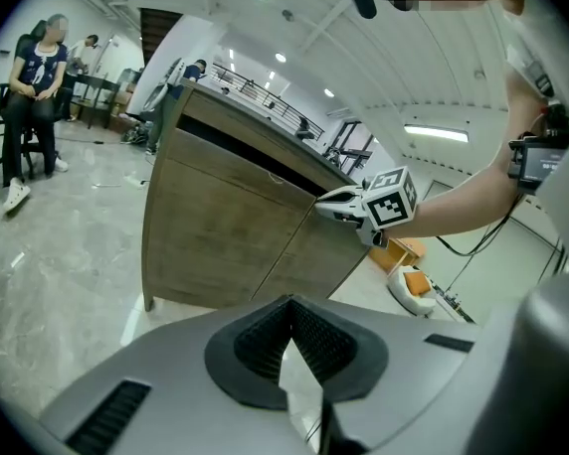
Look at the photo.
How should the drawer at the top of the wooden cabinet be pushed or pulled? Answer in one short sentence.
Move it slowly and straight along its slide, keeping fingers out of the gap.

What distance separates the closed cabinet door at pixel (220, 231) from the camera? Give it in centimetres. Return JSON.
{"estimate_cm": 36.6}

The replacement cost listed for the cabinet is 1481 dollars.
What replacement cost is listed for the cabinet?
1481 dollars

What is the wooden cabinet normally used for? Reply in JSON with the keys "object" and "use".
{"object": "wooden cabinet", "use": "storing things"}

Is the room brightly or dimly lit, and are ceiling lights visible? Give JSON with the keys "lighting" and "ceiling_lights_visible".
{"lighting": "bright", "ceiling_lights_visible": true}

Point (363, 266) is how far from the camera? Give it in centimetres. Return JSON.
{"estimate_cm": 240.4}

